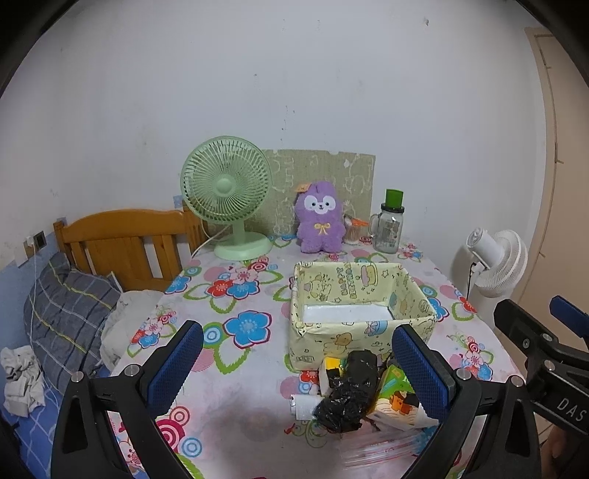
[request] What is the distance between the camera and the green desk fan @ (228, 199)? Measure in cm. Just the number.
[reply] 48.3
[request] how far away is the crumpled black plastic bag @ (350, 394) from the empty yellow cartoon-print box @ (368, 326)
Measure in cm. Just the number.
[reply] 8.2
[request] Tell me the distance from the viewpoint to the crumpled black plastic bag @ (350, 394). Measure in cm. Just the number.
[reply] 20.2
[request] Could you work out the distance between the spot at pixel (362, 381) and the cardboard panel @ (331, 177)? Measure in cm. Just the number.
[reply] 61.3
[request] need distance the green desk fan @ (228, 199) to the purple plush @ (319, 217)
Measure in cm. Just the number.
[reply] 25.7
[request] Which sits further from the lens, the purple plush @ (319, 217) or the green tissue pack @ (399, 401)?
[reply] purple plush
[request] Depth to the cardboard panel @ (331, 177), please. Measure in cm. Just the number.
[reply] 68.4
[request] How far is the wooden headboard @ (121, 243) from the green lid @ (394, 198)? Measure in cm. Just the number.
[reply] 100.4
